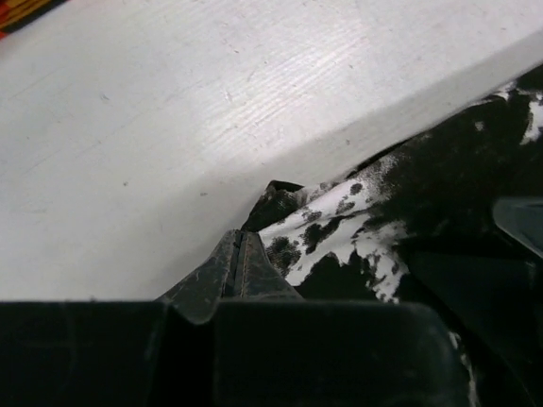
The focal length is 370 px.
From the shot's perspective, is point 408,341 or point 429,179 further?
point 429,179

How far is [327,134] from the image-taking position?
23.1 cm

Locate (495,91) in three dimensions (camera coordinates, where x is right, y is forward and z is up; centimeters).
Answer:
(14.2, 23.7, 7.1)

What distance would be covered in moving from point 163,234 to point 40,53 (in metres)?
0.129

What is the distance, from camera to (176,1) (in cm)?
21.4

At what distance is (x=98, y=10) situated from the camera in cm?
21.0

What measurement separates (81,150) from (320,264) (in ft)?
0.513

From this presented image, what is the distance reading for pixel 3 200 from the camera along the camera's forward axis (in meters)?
0.215

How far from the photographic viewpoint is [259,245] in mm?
125

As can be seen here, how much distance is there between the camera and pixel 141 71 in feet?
0.709

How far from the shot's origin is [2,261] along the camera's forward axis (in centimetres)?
21.9

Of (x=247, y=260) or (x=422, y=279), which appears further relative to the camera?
(x=422, y=279)

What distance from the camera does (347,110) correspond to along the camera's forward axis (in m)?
0.230

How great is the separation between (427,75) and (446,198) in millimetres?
82

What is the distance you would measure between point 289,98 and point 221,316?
203 millimetres

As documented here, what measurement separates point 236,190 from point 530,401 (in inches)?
7.73

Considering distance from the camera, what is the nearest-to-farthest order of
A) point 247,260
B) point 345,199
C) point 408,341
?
point 408,341
point 247,260
point 345,199

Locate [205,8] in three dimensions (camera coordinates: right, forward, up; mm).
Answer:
(-39, 216, 115)

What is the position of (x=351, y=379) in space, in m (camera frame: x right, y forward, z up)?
(0.007, 0.030, -0.014)

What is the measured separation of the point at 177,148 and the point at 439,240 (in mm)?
166

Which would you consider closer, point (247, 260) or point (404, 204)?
point (247, 260)

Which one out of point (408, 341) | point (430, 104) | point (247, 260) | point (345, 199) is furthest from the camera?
point (430, 104)

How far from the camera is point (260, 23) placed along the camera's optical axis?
0.220m
